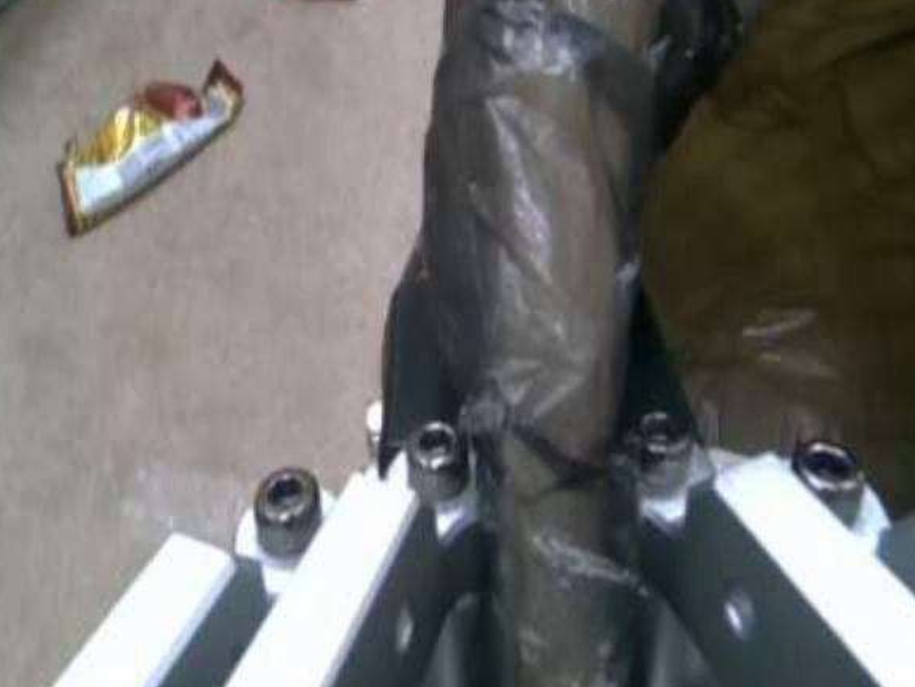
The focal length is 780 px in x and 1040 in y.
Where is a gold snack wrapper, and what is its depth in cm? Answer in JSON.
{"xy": [167, 124], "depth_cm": 70.3}
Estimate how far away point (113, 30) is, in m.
0.831
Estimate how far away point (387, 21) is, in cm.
87.4
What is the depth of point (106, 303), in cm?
61.8
